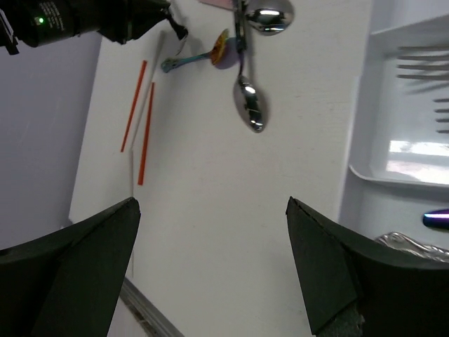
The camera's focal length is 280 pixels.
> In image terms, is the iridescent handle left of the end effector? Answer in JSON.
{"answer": true}
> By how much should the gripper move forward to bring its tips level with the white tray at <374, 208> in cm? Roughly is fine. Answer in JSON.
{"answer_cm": 3}
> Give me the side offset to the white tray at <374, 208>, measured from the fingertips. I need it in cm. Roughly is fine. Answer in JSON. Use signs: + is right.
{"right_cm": 12}
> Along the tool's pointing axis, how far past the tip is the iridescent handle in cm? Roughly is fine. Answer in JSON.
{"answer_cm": 35}
